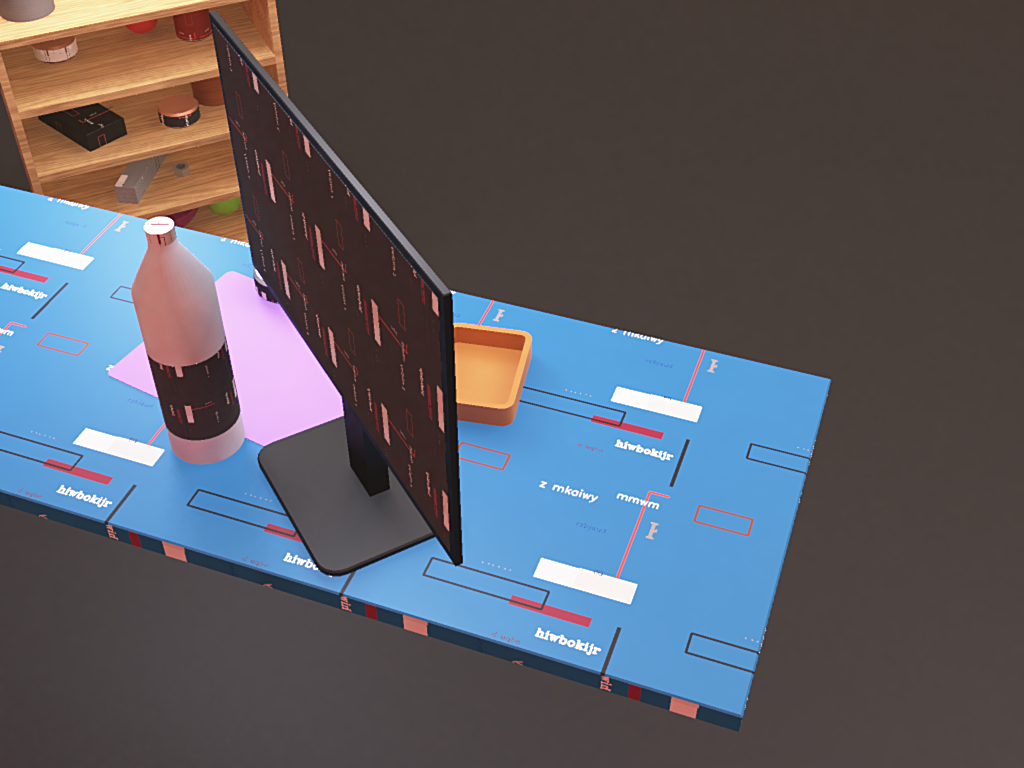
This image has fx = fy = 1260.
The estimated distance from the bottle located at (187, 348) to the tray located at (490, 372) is 1.3 feet.
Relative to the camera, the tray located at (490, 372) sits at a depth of 5.2 feet.
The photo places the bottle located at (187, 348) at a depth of 4.5 feet.
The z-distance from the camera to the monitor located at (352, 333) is 4.0 feet.
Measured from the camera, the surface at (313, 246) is 4.1 feet away.
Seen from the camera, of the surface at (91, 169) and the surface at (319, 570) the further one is the surface at (91, 169).
